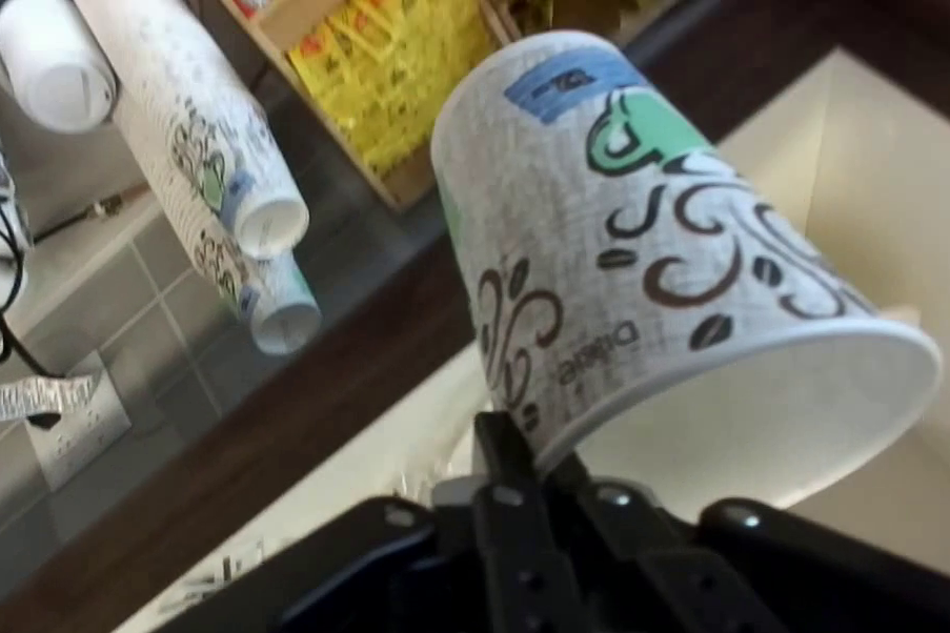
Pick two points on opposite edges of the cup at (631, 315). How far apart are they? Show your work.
Physical size ≈ 6.8 cm
Edges: (524, 435), (749, 183)
Size in pixels = √((749 − 524)² + (435 − 183)²) = 338 px
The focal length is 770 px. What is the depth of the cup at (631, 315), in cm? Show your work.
Depth = focal length × physical size / size in pixels = 770 × 6.8 / 338 = 15.5 cm
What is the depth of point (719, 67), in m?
0.397
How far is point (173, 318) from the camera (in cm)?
85.0
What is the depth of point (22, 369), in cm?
87.2
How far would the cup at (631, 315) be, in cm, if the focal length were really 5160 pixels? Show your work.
Depth = focal length × physical size / size in pixels = 5160 × 6.8 / 338 = 103.8 cm
